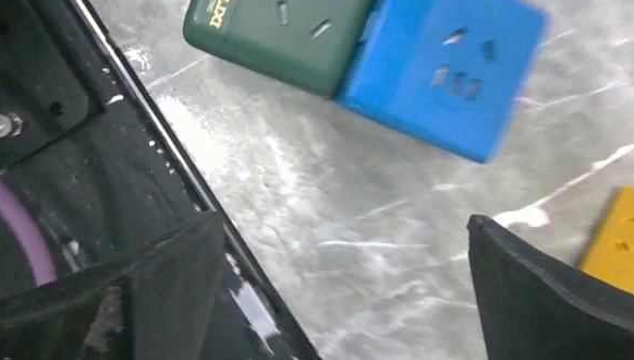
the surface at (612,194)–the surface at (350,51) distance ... 16.0 centimeters.
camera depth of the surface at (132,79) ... 22.4 centimeters.
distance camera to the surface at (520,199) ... 22.7 centimeters.
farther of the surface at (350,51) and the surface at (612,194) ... The surface at (612,194).
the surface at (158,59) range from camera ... 22.2 centimeters.
